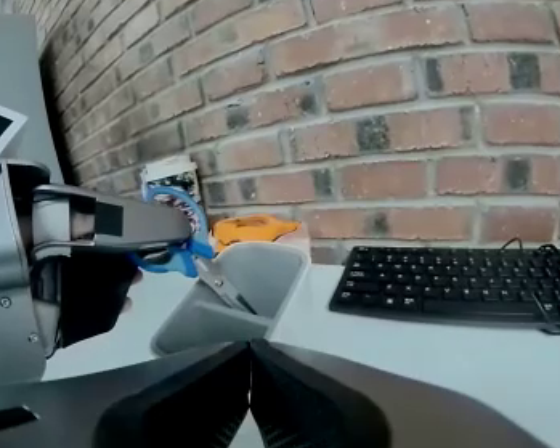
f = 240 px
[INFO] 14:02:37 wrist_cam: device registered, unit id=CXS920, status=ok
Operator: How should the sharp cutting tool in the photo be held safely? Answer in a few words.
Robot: By the handles, not the blades.
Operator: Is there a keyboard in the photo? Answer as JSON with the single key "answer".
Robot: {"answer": "yes"}
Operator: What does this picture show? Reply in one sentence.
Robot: A robot gripper holds blue-handled scissors over a grey container on a white table, with a black keyboard to the right and a brick wall behind.
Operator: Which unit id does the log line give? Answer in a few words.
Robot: CXS920
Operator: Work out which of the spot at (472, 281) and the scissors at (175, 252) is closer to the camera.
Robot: the scissors at (175, 252)
